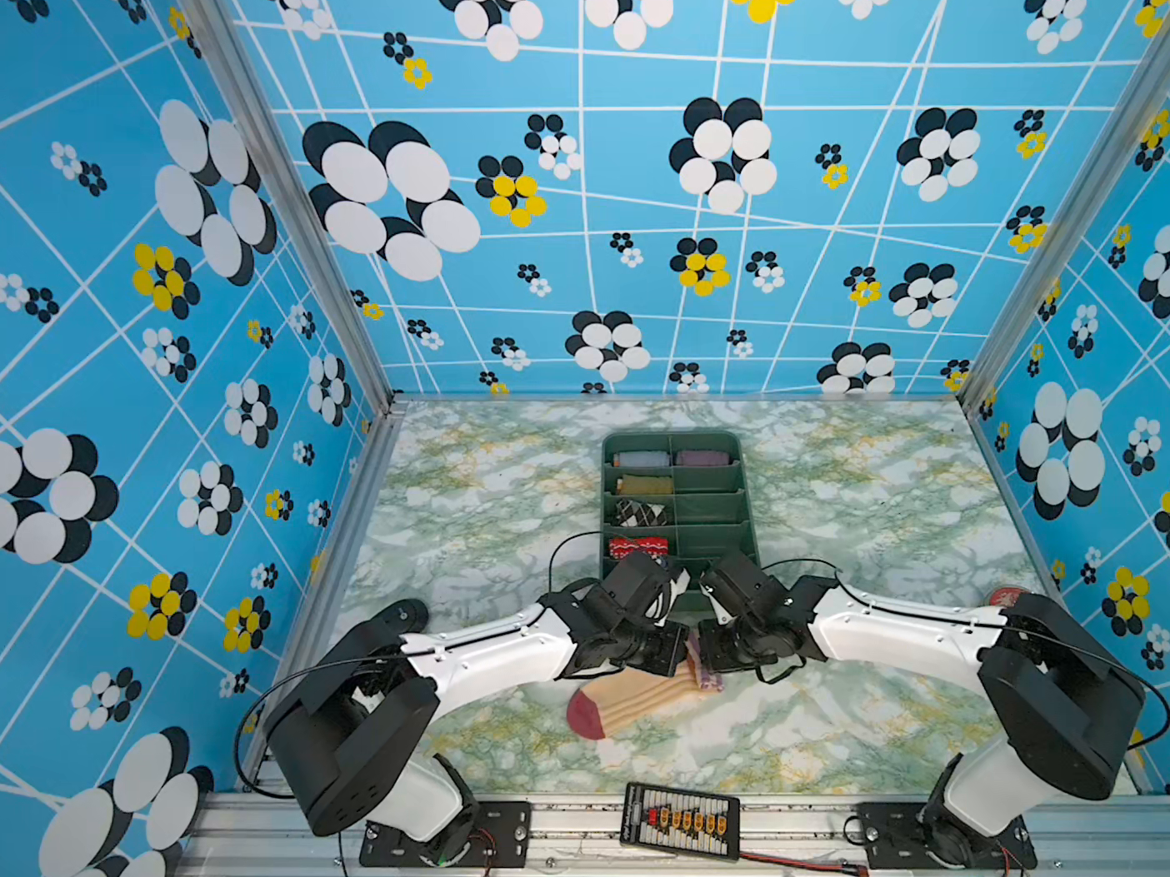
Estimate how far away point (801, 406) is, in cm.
121.2
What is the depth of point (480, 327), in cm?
114.7
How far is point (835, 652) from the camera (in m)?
0.612
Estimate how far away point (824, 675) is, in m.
0.878
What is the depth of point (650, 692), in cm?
85.5
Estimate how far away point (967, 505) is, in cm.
106.0
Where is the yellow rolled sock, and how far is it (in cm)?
(632, 485), 101.0 cm
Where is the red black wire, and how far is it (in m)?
(861, 872), 0.721 m
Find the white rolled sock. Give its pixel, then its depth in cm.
(635, 458), 105.3 cm
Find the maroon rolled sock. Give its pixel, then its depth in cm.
(687, 458), 105.4 cm
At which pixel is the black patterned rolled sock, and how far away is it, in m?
(634, 514), 0.977 m
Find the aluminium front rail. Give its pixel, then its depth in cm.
(791, 864), 72.7 cm
